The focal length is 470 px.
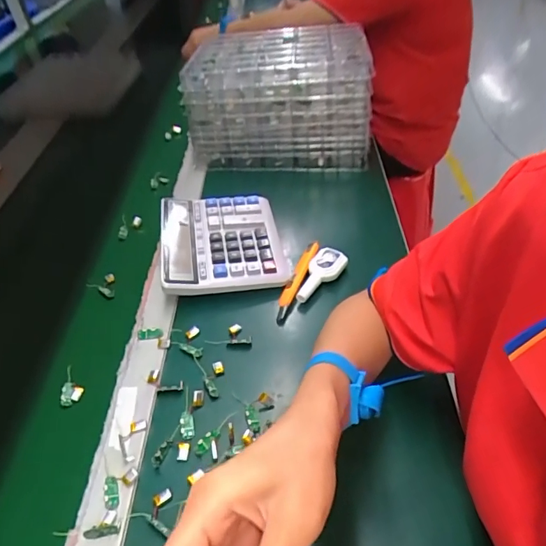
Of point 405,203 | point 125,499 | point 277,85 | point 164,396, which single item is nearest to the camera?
point 125,499

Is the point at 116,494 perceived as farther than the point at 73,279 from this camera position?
No

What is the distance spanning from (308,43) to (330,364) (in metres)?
0.616

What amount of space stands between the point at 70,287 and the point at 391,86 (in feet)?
2.627

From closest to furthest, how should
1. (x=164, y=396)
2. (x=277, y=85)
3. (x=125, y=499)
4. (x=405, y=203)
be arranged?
1. (x=125, y=499)
2. (x=164, y=396)
3. (x=277, y=85)
4. (x=405, y=203)

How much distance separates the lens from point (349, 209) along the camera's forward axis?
0.770m

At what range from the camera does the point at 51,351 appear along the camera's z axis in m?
1.070

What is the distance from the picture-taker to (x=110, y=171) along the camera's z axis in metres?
1.012

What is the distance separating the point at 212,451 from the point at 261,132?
0.492 meters

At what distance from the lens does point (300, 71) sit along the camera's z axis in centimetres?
69.4

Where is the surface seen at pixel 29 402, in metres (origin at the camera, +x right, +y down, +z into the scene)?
(-0.584, 0.310, 1.122)

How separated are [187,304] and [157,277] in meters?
0.088

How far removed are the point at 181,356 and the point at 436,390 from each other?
26.8 cm

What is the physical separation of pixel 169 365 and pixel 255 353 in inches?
3.69

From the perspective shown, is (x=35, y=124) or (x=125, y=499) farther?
(x=35, y=124)

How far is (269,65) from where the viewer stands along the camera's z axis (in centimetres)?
69.8

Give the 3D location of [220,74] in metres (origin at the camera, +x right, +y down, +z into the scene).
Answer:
(-0.081, -0.305, 0.718)

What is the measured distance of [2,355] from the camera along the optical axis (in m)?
1.033

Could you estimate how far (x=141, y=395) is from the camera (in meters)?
0.483

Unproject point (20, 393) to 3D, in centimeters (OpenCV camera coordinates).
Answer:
(-59.6, 28.4, 110.6)

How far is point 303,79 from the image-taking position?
2.279 feet

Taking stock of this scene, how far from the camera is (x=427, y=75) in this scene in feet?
3.389

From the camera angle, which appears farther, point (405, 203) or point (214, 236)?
point (405, 203)
